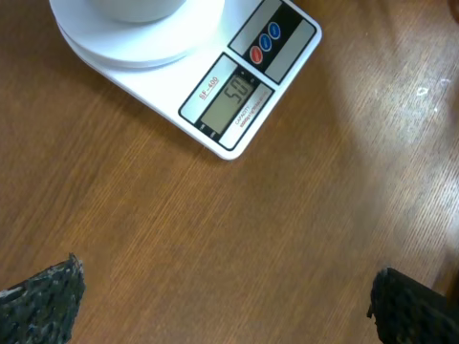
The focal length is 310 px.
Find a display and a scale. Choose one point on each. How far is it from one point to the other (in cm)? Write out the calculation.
Display: at (237, 90), depth ≈ 26.5 cm
Scale: at (207, 62), depth ≈ 26.3 cm
Offset in the image plane ≈ 3.4 cm
Depth offset = 26.5 − 26.3 = 0.2 cm
Distance = √(offset in the image plane² + depth offset²) = √(3.4² + 0.2²) = 3.4 cm
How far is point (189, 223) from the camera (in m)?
0.26
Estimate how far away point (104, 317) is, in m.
0.25
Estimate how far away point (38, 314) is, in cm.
7.4
